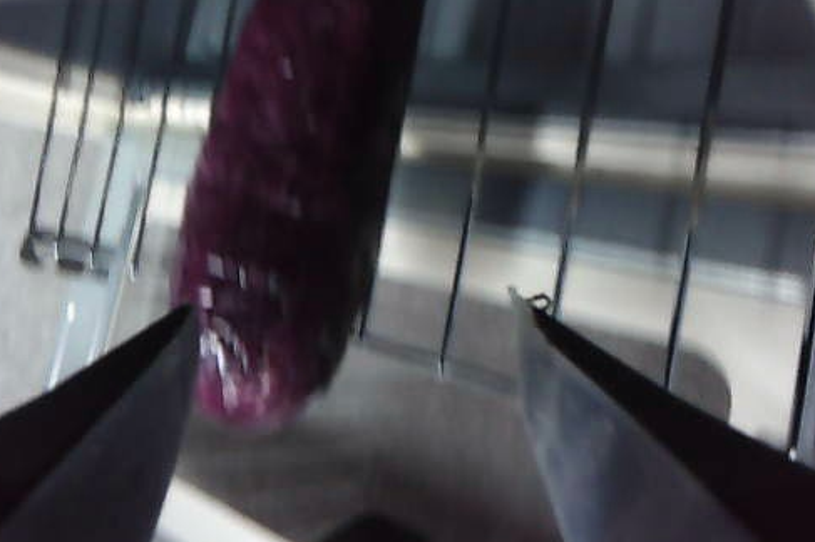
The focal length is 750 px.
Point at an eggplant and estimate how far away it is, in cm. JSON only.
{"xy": [292, 216], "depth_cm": 15.5}
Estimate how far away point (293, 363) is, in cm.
15.2
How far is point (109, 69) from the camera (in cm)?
27.8
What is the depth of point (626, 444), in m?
0.09
